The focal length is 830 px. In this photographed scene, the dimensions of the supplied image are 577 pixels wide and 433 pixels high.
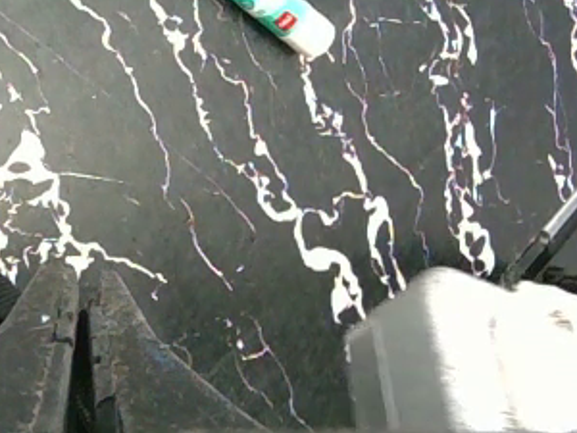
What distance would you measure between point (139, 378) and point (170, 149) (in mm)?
279

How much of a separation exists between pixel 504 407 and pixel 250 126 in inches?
10.81

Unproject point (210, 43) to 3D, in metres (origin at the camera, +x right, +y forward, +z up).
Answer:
(-0.035, 0.373, 0.078)

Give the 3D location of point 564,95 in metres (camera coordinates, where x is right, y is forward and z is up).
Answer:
(0.171, 0.580, 0.078)

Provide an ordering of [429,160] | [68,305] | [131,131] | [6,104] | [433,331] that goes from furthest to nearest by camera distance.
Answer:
[429,160] → [131,131] → [6,104] → [433,331] → [68,305]

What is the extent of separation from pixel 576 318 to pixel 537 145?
428mm

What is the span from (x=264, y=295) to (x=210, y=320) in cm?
3.4

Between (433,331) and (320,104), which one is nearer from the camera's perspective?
(433,331)

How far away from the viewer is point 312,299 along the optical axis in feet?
1.428

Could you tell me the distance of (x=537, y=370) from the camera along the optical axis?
0.139 metres

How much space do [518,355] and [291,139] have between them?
0.283 metres

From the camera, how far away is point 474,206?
52.3 cm

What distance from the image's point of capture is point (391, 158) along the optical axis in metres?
0.467

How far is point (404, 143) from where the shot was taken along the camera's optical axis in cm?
47.4

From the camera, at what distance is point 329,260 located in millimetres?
442

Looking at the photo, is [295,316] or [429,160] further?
[429,160]

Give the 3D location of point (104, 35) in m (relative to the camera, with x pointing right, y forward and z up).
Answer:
(-0.075, 0.333, 0.075)

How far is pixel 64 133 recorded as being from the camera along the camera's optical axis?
324 mm

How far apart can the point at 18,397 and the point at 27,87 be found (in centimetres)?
25.0

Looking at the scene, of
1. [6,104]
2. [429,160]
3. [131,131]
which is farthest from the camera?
[429,160]

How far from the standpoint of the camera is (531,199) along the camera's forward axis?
1.855ft

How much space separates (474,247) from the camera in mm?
527

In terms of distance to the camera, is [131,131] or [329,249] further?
[329,249]
